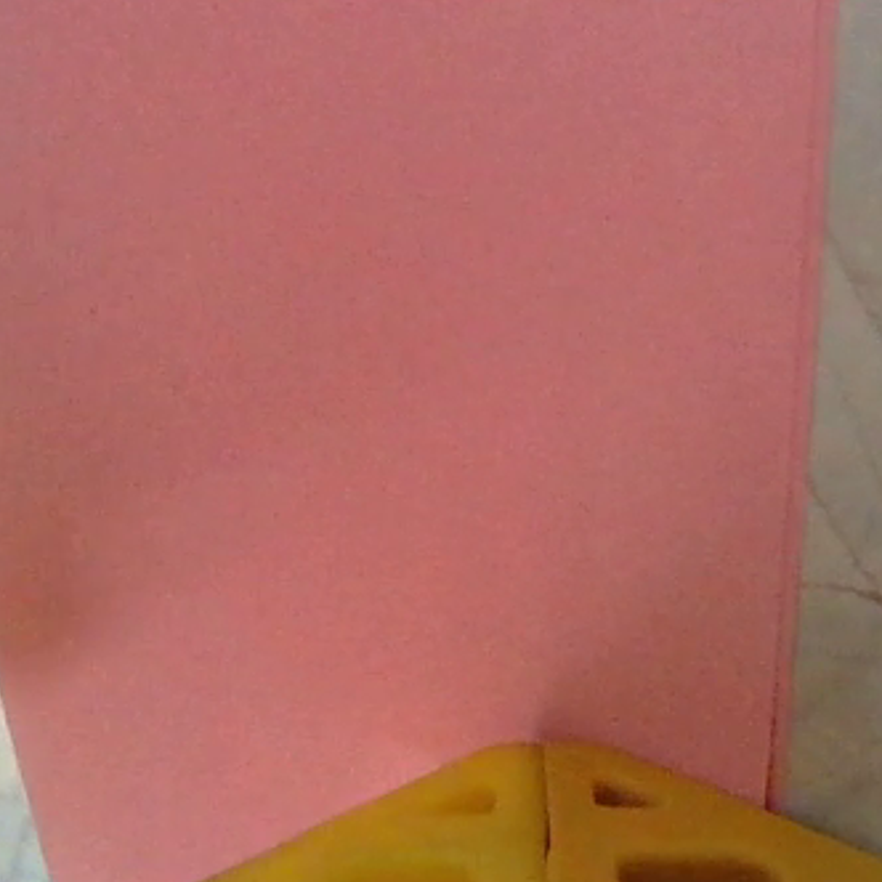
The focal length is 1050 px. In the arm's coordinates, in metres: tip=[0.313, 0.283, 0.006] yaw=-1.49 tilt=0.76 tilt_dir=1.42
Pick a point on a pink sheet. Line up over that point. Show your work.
Pink sheet: pixel (344, 128)
Spot straight below the gripper: (551, 804)
Offset right in the image ≈ -0.020 m
Offset up in the image ≈ 0.059 m
Image right, in the arm's axes = (cos(yaw), sin(yaw)) = (cos(-1.49), sin(-1.49)) = (0.081, -0.997)
Image up, in the arm's axes = (-sin(yaw), cos(yaw)) = (0.997, 0.081)
Move = offset right * image right + offset up * image up = -0.020 * (0.081, -0.997) + 0.059 * (0.997, 0.081) = (0.057, 0.025) m
New position = tip + move = (0.313, 0.283) + (0.057, 0.025) = (0.370, 0.308) m
Distance to move = sqrt(0.057^2 + 0.025^2) = 0.062 m
Lined up before moving (within 0.02 m)? 0.062 >= 0.02, so no
